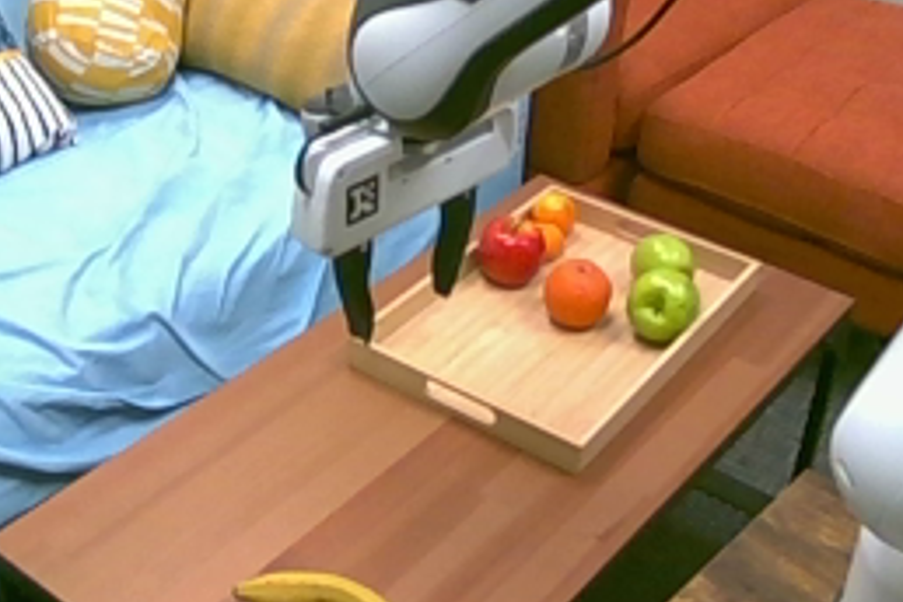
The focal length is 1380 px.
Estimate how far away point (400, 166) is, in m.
0.958
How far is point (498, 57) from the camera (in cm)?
74.4
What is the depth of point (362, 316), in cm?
101.7
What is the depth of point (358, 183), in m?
0.934
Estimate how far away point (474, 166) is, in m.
1.014
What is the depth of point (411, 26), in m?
0.760
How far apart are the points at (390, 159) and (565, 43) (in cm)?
16.7
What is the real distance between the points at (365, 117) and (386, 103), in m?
0.138
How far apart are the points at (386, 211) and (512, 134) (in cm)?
12.9
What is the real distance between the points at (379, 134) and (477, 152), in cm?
10.6
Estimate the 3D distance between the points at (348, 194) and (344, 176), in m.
0.015
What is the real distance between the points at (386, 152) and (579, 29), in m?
0.169
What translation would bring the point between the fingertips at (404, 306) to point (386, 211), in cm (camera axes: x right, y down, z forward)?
-1.4, -6.7, -9.5
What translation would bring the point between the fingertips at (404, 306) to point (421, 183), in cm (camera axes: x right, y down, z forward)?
1.1, -8.8, -8.0
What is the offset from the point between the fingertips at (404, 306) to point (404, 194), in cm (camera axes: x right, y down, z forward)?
-0.1, -7.9, -8.9
